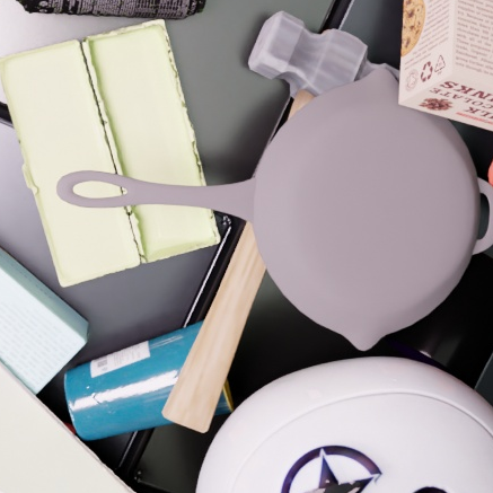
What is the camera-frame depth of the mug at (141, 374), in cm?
82.8
